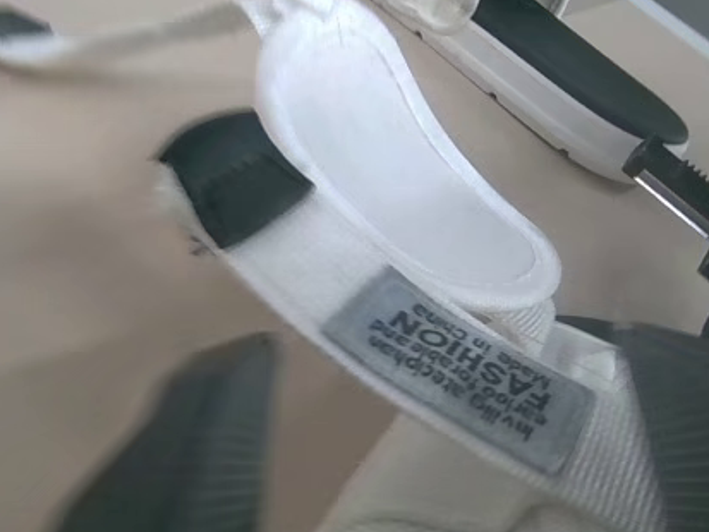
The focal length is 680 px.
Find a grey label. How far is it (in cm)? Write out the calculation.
Location: (460, 371)
Opposite edges: (347, 301), (575, 441)
Span in the image = sqrt((575 - 347)**2 + (441 - 301)**2) = 268 px
True span ~ 3.6 cm
Distance from the camera = focal length * true span / span in the image = 680 * 3.6 / 268 = 9.1 cm
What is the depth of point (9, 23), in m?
0.187
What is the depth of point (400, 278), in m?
0.095
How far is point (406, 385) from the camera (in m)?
0.089
